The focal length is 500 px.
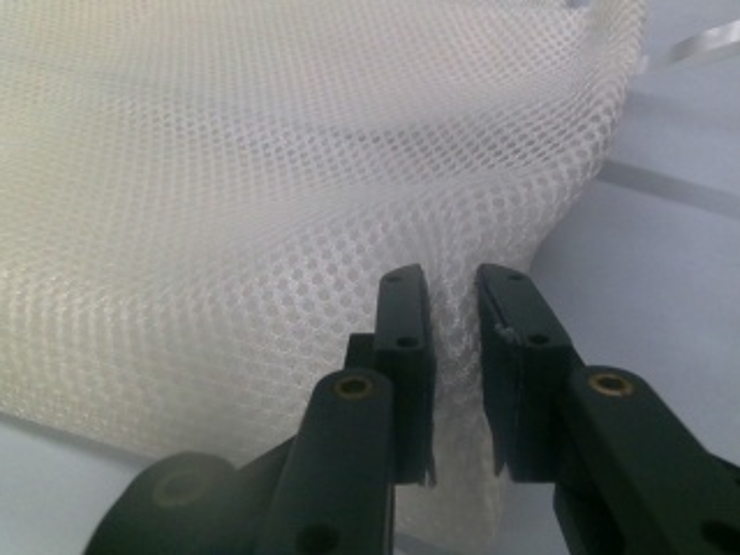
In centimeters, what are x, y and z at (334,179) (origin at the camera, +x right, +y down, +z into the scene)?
(-1.1, -3.2, 16.4)

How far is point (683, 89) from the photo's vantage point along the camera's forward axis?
0.181 metres

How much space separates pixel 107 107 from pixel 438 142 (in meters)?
0.128

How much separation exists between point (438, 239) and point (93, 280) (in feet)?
0.280

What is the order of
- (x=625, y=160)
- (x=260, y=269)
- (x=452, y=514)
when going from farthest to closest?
1. (x=625, y=160)
2. (x=260, y=269)
3. (x=452, y=514)

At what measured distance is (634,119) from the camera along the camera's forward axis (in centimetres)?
17.6

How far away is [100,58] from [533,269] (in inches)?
7.65

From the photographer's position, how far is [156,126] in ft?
0.619

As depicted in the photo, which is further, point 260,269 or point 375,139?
point 375,139

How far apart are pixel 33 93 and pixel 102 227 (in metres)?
0.095

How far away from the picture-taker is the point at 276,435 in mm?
103

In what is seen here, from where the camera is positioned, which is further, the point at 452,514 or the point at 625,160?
the point at 625,160

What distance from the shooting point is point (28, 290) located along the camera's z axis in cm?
12.6

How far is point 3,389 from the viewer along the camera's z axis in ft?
0.400

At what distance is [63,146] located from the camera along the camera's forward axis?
18.8cm

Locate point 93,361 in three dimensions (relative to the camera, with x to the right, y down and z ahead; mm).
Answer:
(-60, 18, 113)

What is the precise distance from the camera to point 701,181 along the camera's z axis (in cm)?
15.8
